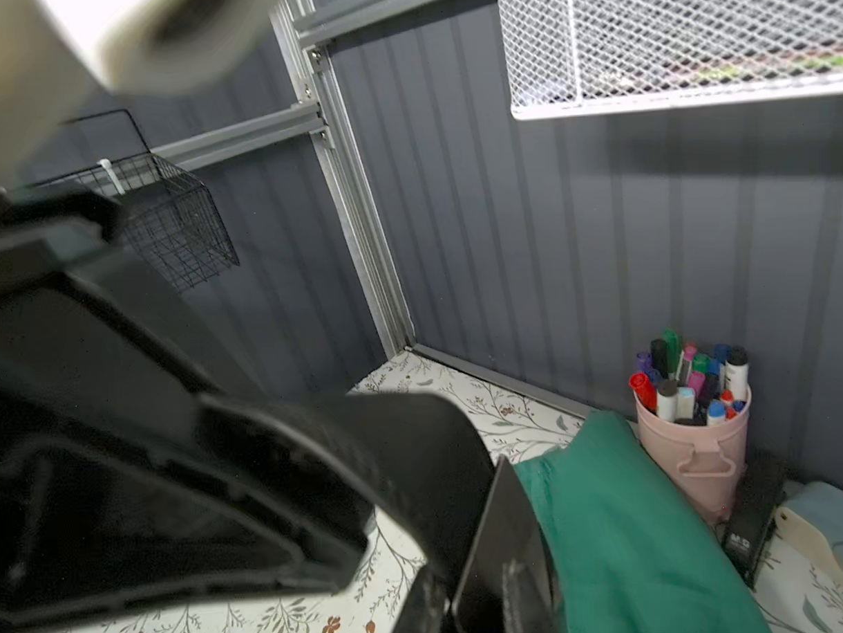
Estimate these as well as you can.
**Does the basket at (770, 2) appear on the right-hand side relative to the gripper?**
yep

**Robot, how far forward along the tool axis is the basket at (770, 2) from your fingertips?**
About 8 inches, forward only.

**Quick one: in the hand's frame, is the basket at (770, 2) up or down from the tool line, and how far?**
Target offset 5 inches up.

